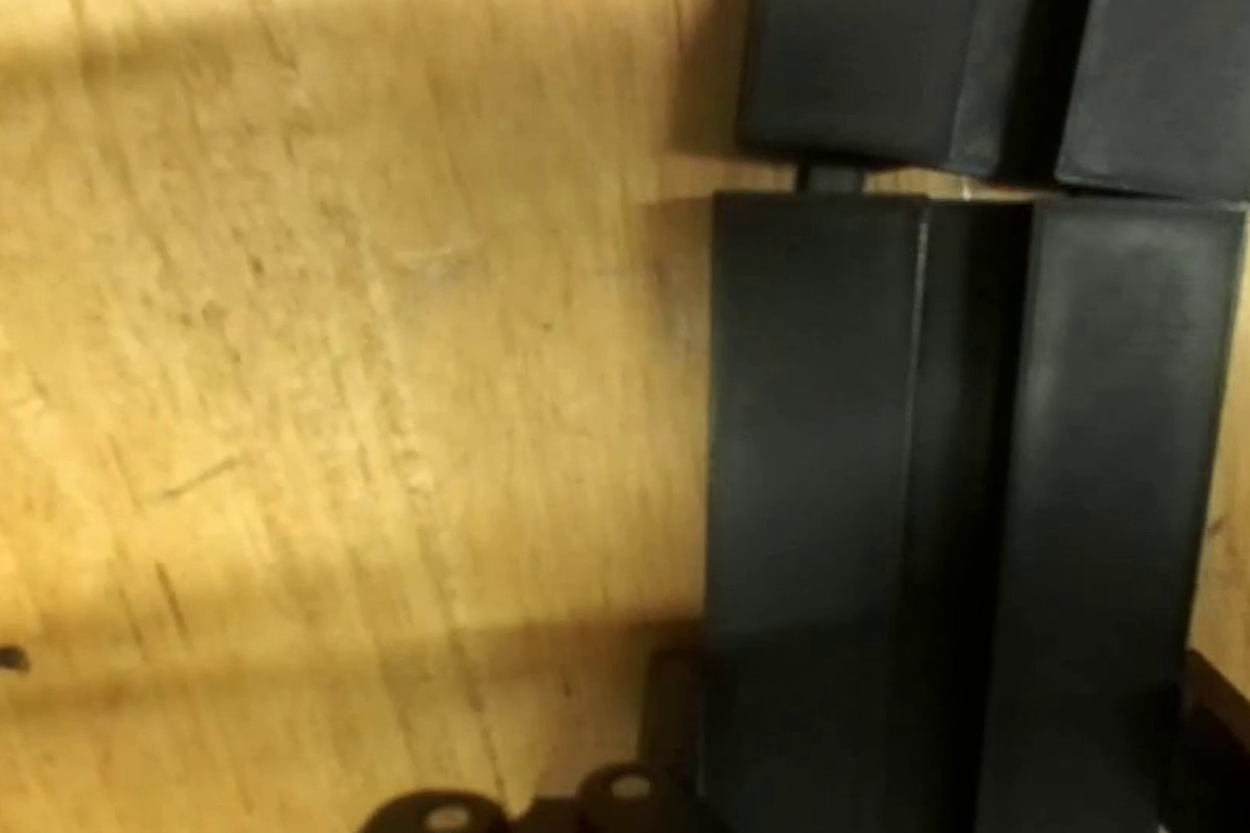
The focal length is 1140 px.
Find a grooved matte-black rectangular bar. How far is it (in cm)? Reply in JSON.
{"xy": [1136, 261], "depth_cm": 13.3}
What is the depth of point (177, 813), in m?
0.167
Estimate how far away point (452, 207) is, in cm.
14.5
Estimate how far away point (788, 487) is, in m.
0.142
